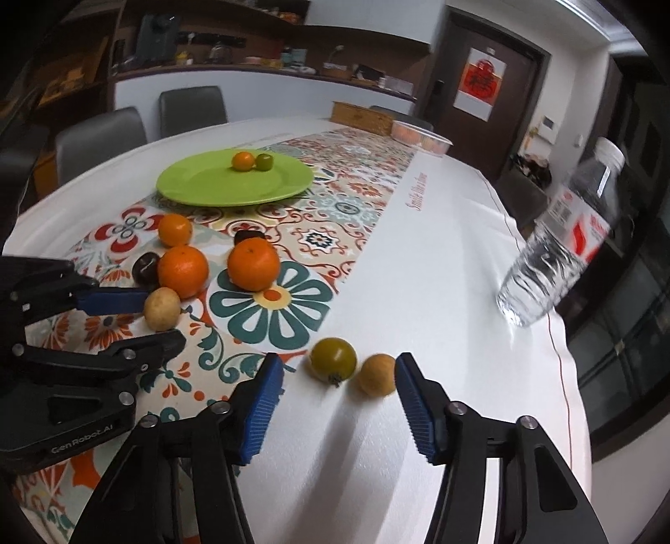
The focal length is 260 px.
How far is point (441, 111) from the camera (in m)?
1.770
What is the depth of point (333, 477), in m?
0.109
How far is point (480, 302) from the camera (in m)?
0.246
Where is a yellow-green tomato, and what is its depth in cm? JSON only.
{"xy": [334, 359], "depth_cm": 14.0}
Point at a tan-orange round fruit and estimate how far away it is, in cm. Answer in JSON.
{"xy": [378, 375], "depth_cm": 13.9}
